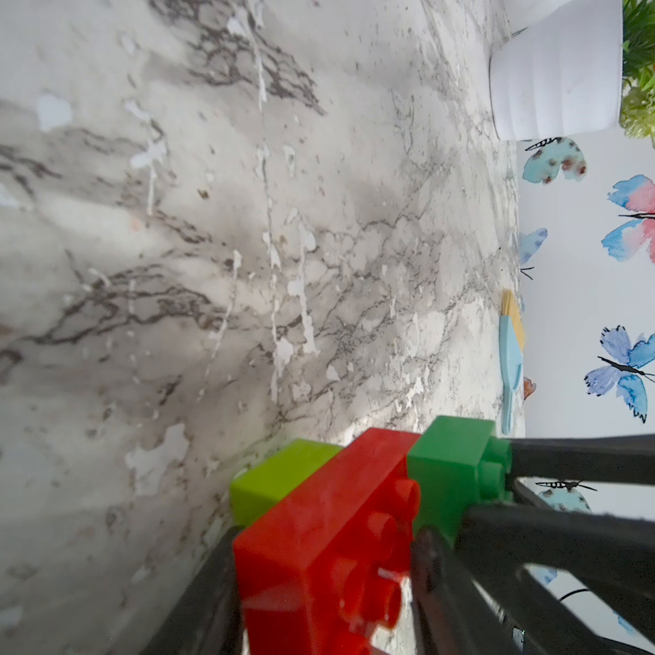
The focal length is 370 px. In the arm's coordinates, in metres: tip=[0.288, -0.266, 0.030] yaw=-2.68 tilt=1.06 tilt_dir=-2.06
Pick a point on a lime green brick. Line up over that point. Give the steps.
Lime green brick: at (277, 482)
Where the gripper would land: (267, 522)
Error right in the picture ≈ -0.013 m (measured parallel to the ground, though from here the point appears right of the landing spot)
Error up in the picture ≈ 0.017 m
Picture right, in the arm's axes = (cos(yaw), sin(yaw)) = (cos(-2.68), sin(-2.68)) = (-0.895, -0.445)
Picture up, in the arm's axes = (-sin(yaw), cos(yaw)) = (0.445, -0.895)
Move = error right · picture right + error up · picture up = -0.013 · (-0.895, -0.445) + 0.017 · (0.445, -0.895) = (0.019, -0.009) m
Goal = tip + move = (0.288, -0.266) + (0.019, -0.009) = (0.307, -0.275) m
Length of the move = √(0.019² + (-0.009)²) = 0.021 m
Lined up already (within 0.02 m)? 0.021 ≥ 0.02, so no
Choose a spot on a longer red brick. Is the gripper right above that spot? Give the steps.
Longer red brick: at (327, 527)
Where the gripper would land: (267, 522)
Error right in the picture ≈ -0.020 m (measured parallel to the ground, though from here the point appears right of the landing spot)
Error up in the picture ≈ 0.014 m
Picture right, in the arm's axes = (cos(yaw), sin(yaw)) = (cos(-2.68), sin(-2.68)) = (-0.895, -0.445)
Picture up, in the arm's axes = (-sin(yaw), cos(yaw)) = (0.445, -0.895)
Move = error right · picture right + error up · picture up = -0.020 · (-0.895, -0.445) + 0.014 · (0.445, -0.895) = (0.024, -0.004) m
Goal = tip + move = (0.288, -0.266) + (0.024, -0.004) = (0.312, -0.270) m
Length of the move = √(0.024² + (-0.004)²) = 0.024 m
Lined up (within 0.02 m)? 0.024 ≥ 0.02, so no
